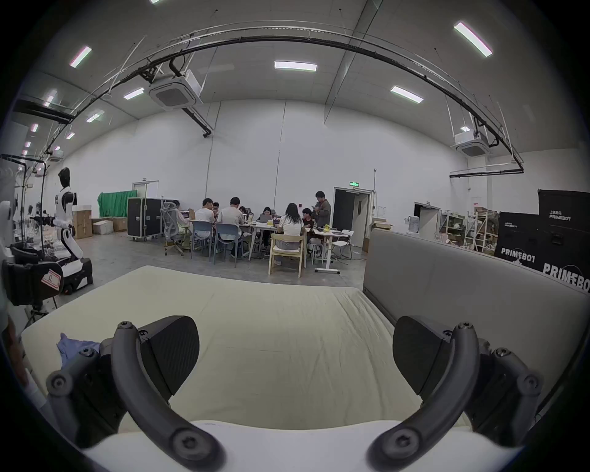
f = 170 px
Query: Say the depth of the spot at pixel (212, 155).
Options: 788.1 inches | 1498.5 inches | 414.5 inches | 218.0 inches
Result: 218.0 inches
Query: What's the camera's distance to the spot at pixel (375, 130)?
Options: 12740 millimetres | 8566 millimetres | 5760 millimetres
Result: 5760 millimetres
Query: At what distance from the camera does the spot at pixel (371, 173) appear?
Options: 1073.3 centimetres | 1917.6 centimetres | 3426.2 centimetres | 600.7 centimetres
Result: 600.7 centimetres
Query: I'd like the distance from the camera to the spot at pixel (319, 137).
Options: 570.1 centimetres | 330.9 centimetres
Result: 570.1 centimetres
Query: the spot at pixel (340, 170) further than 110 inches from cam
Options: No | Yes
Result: Yes
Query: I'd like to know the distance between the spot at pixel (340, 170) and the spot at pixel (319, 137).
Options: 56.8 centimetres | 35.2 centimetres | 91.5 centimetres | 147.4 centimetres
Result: 147.4 centimetres
